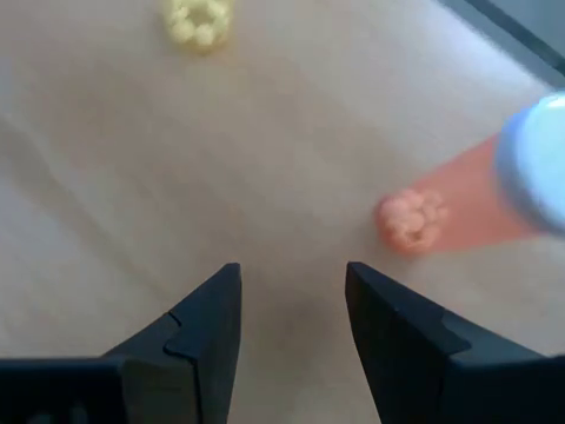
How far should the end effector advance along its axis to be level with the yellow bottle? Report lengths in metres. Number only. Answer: 0.043
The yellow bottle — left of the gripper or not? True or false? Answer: True
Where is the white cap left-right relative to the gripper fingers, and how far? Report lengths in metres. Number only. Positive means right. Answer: 0.042
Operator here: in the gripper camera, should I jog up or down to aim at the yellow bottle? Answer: up
